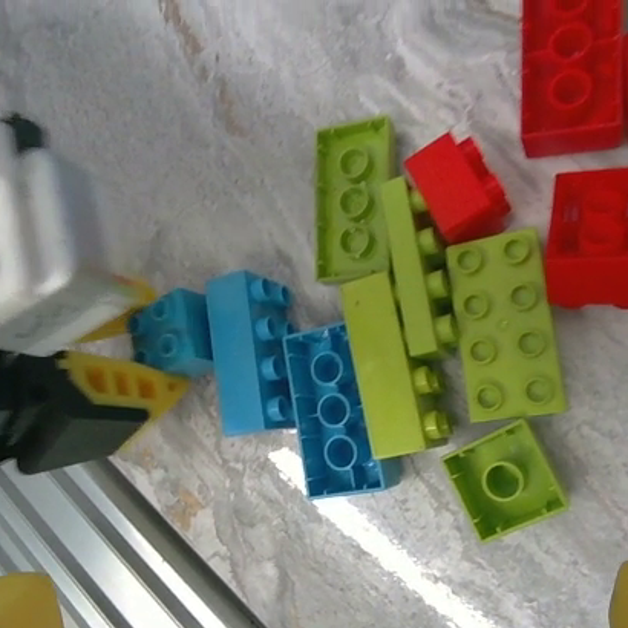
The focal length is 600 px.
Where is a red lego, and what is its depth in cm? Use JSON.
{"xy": [599, 256], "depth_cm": 18.3}
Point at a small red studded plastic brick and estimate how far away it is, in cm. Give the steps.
Pixel: (573, 95)
Edge pixels: (523, 78), (621, 78)
Apparent span = 621 - 523 = 98 px
Real span ≈ 3.1 cm
Depth = focal length · real span / apparent span = 600 · 3.1 / 98 = 19.0 cm
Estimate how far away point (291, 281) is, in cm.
26.1
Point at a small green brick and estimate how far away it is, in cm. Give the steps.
Pixel: (504, 481)
Edge pixels: (484, 438), (526, 524)
Apparent span = √((526 - 484)² + (524 - 438)²) = 96 px
Real span ≈ 3.2 cm
Depth = focal length · real span / apparent span = 600 · 3.2 / 96 = 20.0 cm
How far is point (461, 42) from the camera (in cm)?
23.6
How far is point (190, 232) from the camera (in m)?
0.28
